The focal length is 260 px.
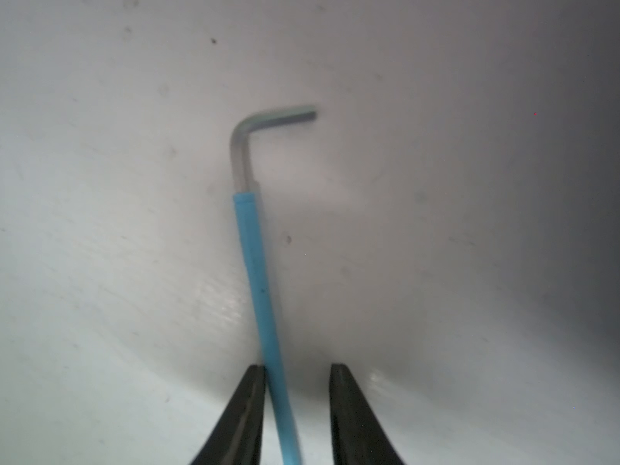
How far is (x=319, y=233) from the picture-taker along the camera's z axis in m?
0.089

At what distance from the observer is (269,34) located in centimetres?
7.7

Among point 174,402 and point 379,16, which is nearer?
point 379,16

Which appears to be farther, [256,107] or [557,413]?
[557,413]

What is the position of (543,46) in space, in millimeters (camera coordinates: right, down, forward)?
(66, -50, 80)

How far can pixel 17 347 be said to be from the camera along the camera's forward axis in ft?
0.299

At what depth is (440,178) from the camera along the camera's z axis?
86mm

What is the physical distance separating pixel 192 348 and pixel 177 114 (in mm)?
78

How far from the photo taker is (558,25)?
0.079 m

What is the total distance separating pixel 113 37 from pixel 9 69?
36 millimetres

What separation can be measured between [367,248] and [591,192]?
0.228 ft

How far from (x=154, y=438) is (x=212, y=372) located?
3.7cm

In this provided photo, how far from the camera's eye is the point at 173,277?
0.293 feet

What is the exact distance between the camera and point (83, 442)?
100 millimetres

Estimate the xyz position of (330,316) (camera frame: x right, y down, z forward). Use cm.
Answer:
(0.7, 2.8, 9.5)

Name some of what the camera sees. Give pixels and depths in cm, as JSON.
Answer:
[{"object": "hex key", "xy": [258, 262], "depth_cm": 8.7}]

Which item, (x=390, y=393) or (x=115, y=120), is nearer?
(x=115, y=120)

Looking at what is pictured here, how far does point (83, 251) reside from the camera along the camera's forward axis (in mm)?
85
